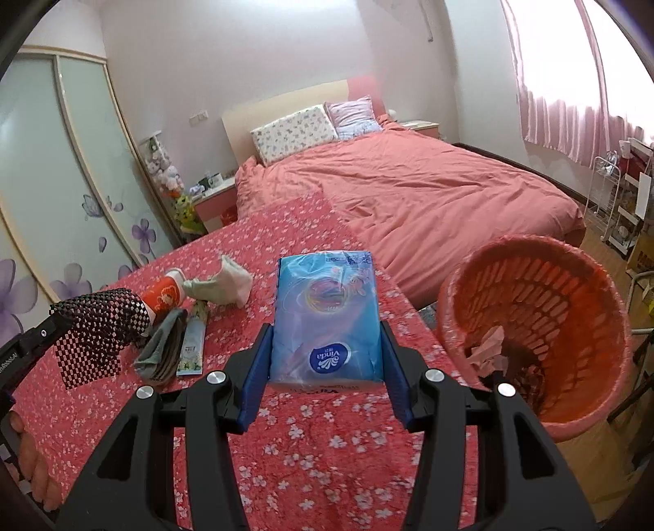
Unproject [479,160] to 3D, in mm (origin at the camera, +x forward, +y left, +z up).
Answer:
(1130, -845, 592)

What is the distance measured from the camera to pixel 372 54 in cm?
182.4

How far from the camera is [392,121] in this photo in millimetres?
2068

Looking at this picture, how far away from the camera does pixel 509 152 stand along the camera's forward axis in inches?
77.94

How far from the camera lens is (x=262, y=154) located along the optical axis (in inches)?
73.05

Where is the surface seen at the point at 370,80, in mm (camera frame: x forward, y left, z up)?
(1944, -425, 1816)

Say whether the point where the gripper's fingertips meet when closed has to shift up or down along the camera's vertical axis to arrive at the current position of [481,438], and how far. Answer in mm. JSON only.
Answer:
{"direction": "down", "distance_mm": 20}

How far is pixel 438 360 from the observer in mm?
195

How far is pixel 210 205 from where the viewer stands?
190.2 centimetres

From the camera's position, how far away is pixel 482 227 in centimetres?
69.4

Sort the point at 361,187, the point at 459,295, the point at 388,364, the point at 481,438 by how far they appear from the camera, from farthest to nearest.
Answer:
the point at 361,187 > the point at 459,295 > the point at 388,364 > the point at 481,438

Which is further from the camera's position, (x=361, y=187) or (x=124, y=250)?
(x=124, y=250)

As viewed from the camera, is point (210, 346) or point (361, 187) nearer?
point (210, 346)

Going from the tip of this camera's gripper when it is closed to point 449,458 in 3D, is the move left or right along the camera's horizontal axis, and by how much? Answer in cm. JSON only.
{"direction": "right", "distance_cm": 2.8}

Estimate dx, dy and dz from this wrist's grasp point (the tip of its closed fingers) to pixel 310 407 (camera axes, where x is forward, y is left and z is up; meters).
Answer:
(0.062, 0.015, -0.083)

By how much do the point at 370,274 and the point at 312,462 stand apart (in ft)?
0.504

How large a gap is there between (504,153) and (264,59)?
2.601 metres

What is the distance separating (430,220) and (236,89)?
6.738 ft

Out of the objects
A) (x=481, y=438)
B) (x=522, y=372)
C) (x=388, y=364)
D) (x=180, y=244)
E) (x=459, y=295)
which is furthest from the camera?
(x=180, y=244)

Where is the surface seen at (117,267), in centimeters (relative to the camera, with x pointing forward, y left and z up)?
(123.2, 136.9, -0.5)

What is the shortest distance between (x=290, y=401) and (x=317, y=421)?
0.032 metres

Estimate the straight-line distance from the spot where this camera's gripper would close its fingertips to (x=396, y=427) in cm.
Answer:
10.7

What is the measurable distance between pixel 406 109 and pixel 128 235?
2852mm

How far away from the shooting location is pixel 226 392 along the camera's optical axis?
0.069 m

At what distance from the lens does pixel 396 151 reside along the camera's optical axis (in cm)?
146.0

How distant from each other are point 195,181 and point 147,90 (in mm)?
1088

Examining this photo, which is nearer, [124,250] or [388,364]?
[388,364]
